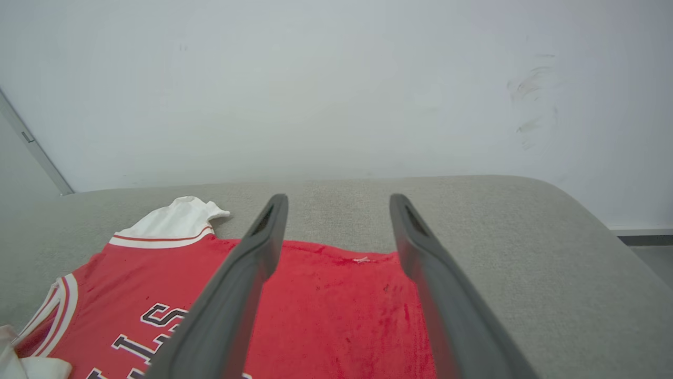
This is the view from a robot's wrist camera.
range the spot at column 153, row 128 to the garment at column 326, row 300 (cm): 70.8
depth at the spot at column 153, row 128 (cm): 69.3
the garment at column 326, row 300 camera depth (cm): 25.7
Euclidean the spot at column 365, row 269–the spot at column 267, row 260 (cm): 21.6
the spot at column 365, row 269 range from camera (cm): 28.1
depth reading for the spot at column 547, row 286 (cm): 25.2
true distance the spot at column 67, row 259 to the spot at column 547, row 286 (cm): 61.5
